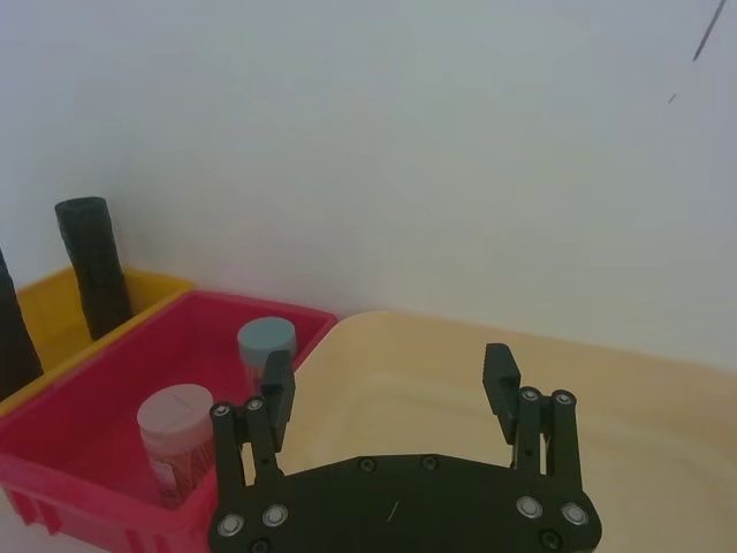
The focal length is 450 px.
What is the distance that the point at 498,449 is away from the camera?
38.8cm

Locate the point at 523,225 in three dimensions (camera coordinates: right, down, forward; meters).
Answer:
(0.121, -0.041, 0.359)

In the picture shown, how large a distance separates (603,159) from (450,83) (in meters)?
0.123

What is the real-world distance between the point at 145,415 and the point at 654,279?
1.249 ft

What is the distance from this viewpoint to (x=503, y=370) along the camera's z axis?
16.1 cm

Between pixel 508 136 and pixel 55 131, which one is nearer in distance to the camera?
pixel 508 136

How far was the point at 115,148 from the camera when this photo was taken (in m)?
0.478

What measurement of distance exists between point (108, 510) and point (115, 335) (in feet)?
0.652

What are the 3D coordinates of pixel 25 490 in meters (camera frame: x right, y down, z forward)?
(-0.206, 0.128, 0.269)

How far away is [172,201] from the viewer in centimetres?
48.5

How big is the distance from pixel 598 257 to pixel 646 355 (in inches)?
3.68

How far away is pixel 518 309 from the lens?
1.289 feet

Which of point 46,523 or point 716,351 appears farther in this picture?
point 716,351

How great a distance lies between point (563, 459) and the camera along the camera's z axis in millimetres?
129

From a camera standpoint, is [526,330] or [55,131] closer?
[526,330]

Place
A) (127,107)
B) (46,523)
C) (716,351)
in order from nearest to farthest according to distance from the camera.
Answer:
(46,523) → (716,351) → (127,107)

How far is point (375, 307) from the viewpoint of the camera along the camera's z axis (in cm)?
45.2

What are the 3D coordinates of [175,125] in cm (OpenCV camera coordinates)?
(-19.2, -14.9, 44.3)

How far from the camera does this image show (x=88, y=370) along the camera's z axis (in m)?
0.372

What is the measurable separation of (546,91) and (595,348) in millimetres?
211

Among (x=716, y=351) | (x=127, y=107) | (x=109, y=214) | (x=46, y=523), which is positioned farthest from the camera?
(x=109, y=214)

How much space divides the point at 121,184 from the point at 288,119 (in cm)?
22.8

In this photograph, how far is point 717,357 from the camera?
1.164 feet
